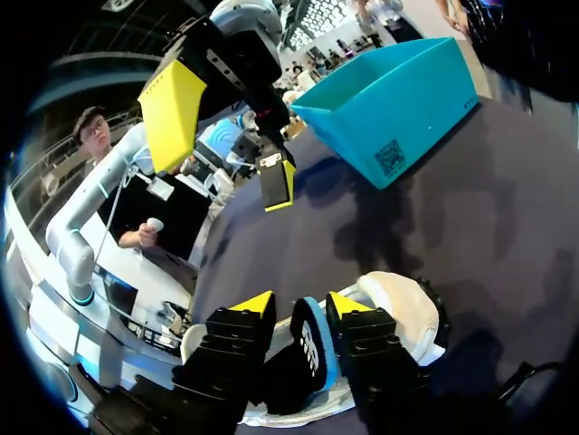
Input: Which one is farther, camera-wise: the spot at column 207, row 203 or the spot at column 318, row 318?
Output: spot at column 207, row 203
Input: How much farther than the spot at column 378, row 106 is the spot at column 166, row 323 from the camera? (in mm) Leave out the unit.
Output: 1419
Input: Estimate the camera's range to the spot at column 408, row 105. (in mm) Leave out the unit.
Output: 191
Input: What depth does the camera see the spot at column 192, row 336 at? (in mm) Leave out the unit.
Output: 98
